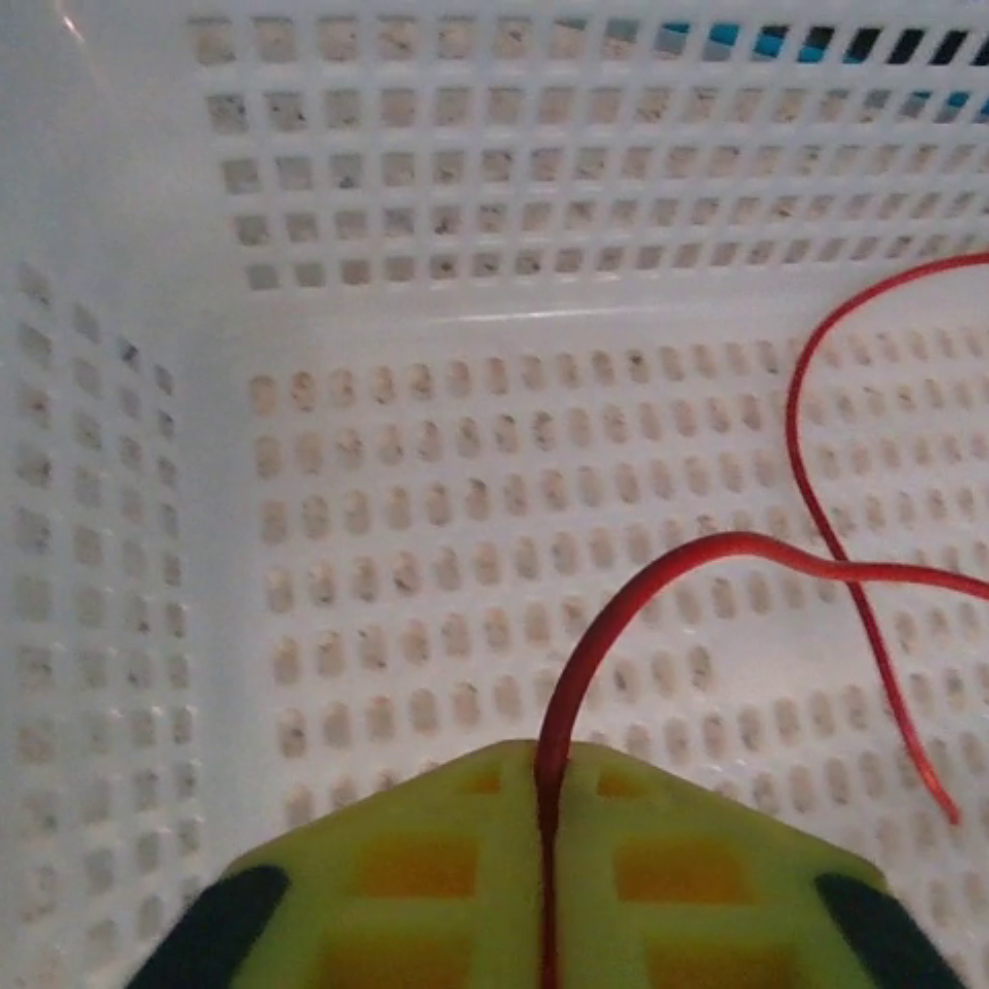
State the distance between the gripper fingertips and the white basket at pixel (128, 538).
Roughly 101 millimetres

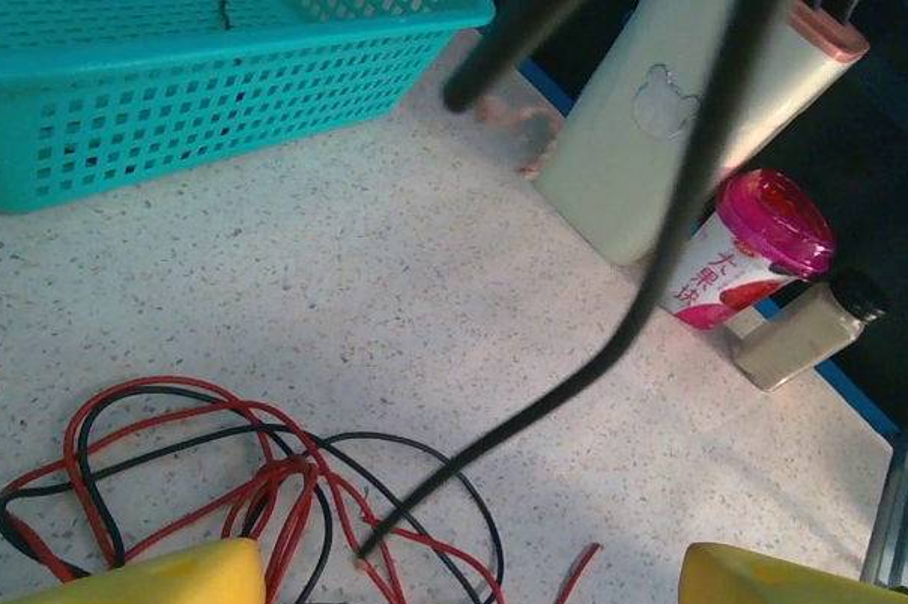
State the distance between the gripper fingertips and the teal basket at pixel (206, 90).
Roughly 272 millimetres

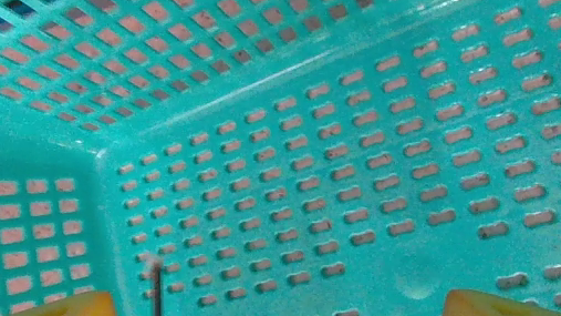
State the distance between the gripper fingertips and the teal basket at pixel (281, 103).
Roughly 109 millimetres

